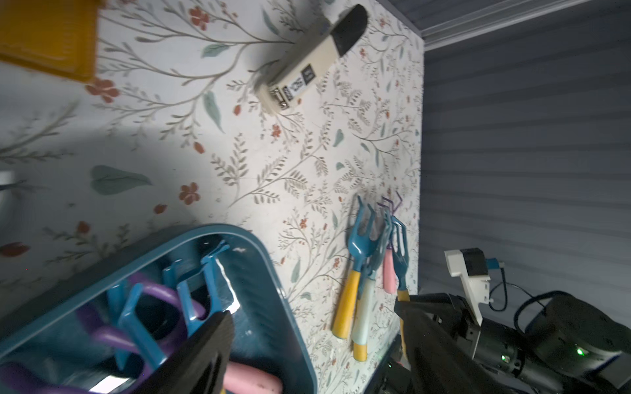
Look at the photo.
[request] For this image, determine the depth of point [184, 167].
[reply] That's 17.6 cm.
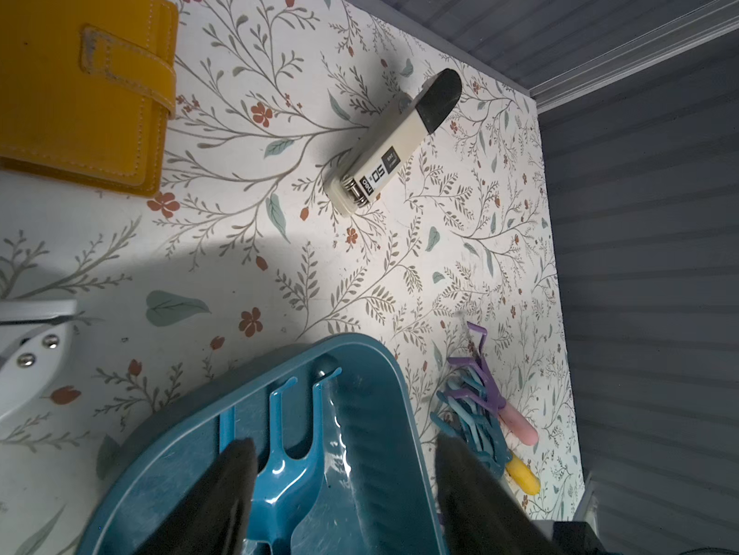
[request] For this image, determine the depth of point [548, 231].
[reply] That's 58.1 cm.
